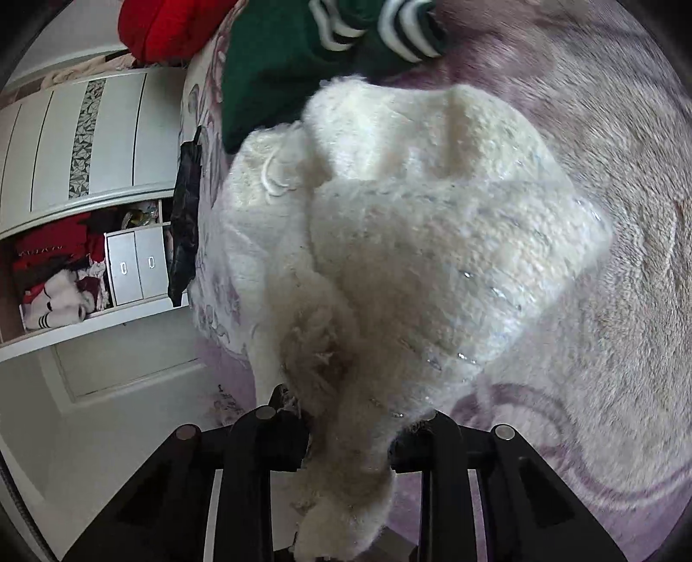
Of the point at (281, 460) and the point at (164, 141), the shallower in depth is the point at (281, 460).
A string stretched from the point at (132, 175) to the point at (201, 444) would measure 133.3cm.
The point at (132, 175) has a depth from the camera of 85.8cm.
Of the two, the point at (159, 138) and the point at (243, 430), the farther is the point at (159, 138).
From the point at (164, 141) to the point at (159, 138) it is 3.2cm.
